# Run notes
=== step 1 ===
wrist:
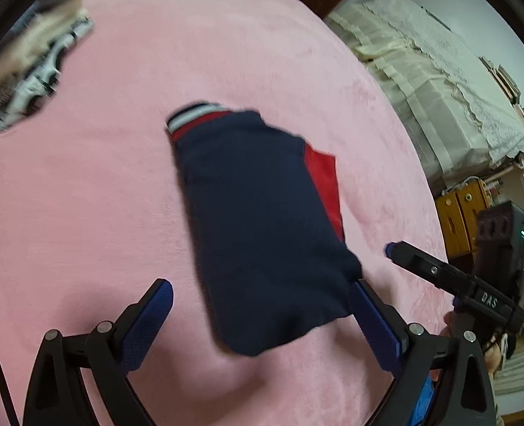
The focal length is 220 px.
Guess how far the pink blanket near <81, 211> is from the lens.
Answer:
13.8 centimetres
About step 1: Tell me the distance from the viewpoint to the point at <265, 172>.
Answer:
18.3 centimetres
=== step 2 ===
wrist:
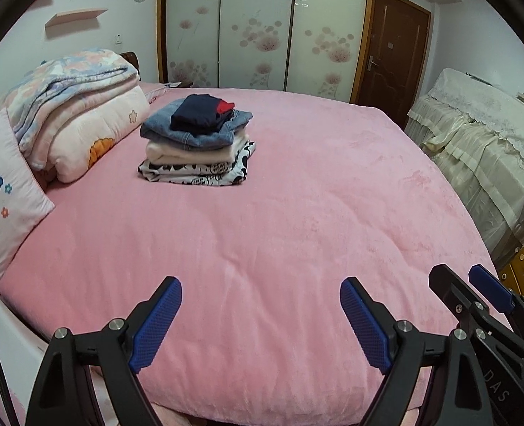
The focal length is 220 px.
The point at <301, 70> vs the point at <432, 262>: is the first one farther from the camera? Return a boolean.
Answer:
true
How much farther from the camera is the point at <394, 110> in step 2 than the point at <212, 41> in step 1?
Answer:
203.5 centimetres
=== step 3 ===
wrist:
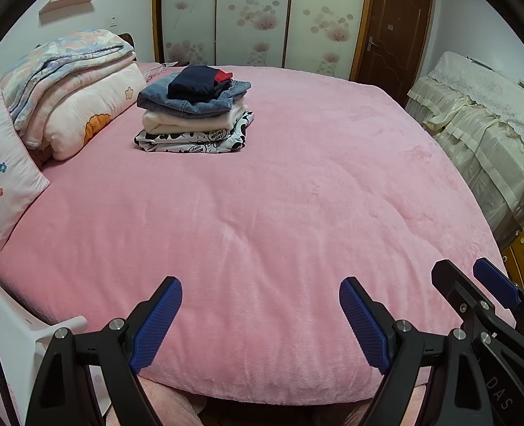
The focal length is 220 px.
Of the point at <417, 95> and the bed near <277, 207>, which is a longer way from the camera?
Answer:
the point at <417, 95>
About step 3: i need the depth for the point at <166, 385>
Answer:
22.7 centimetres
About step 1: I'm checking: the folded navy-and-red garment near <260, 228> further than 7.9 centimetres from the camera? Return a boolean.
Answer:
true
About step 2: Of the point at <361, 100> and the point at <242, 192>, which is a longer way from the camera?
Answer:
the point at <361, 100>
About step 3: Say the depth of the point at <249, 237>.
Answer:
38.9 centimetres
